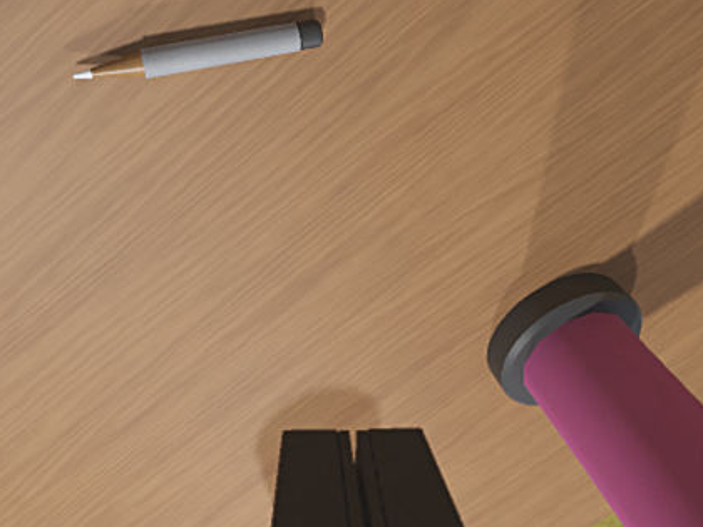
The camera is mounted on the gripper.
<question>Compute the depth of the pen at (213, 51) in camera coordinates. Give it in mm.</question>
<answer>Its depth is about 234 mm.</answer>
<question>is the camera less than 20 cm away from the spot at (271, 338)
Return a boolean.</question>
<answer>False</answer>
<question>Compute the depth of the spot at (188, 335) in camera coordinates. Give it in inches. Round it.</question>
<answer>13 in from the camera.</answer>
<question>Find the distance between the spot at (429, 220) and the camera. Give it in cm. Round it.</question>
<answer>The depth is 33 cm.</answer>
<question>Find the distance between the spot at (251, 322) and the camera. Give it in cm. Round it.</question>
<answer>Roughly 33 cm from the viewpoint.</answer>
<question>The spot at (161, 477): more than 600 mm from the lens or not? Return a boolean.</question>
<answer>False</answer>
